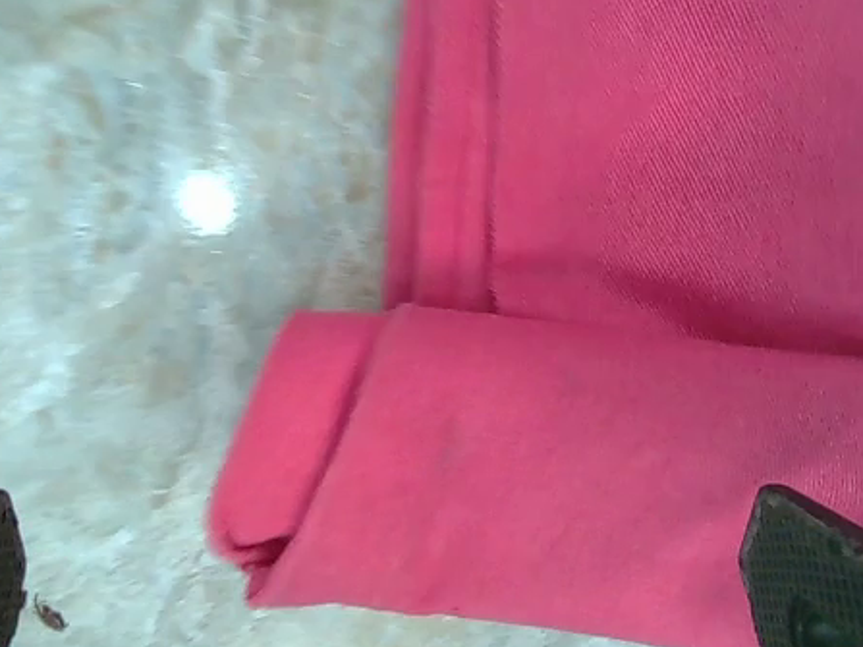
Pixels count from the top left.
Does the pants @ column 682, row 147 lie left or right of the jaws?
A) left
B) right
B
